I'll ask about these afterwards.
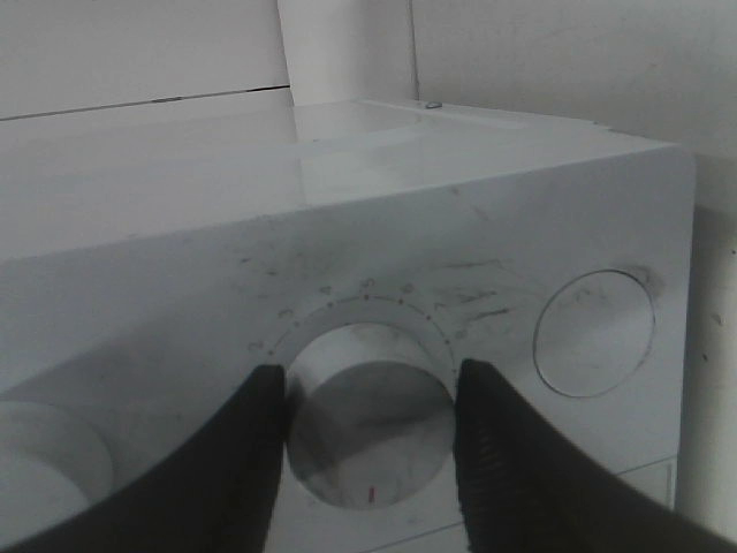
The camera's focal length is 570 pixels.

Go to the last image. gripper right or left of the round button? left
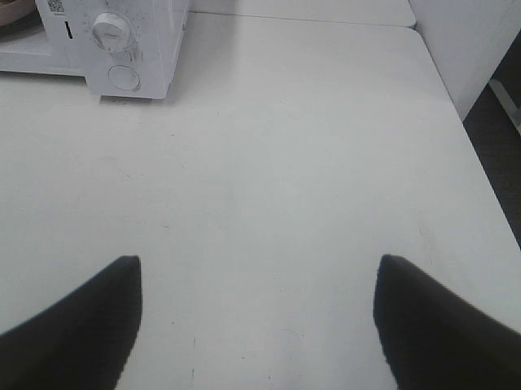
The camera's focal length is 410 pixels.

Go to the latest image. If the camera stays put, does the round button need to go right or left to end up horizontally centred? right
